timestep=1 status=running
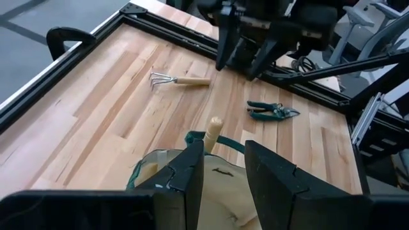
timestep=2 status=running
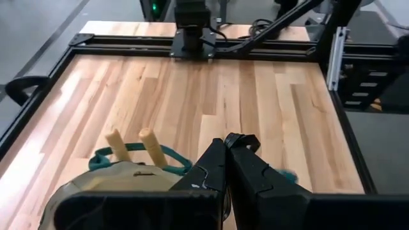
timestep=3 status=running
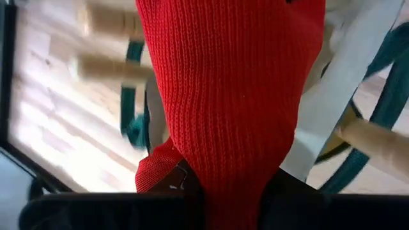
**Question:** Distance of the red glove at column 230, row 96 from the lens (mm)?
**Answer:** 73

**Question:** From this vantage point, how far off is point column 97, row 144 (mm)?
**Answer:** 375

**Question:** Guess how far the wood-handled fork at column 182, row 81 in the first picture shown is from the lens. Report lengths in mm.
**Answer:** 508

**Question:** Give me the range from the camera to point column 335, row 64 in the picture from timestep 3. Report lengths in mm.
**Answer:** 116

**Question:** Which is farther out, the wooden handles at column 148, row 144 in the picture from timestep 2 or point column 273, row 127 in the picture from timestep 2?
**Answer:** point column 273, row 127 in the picture from timestep 2

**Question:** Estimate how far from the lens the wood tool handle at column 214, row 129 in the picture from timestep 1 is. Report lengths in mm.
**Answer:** 249

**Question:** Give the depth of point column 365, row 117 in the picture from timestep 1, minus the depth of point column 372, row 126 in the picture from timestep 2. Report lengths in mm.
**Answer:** -895

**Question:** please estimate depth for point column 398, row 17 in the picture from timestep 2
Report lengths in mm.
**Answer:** 2176

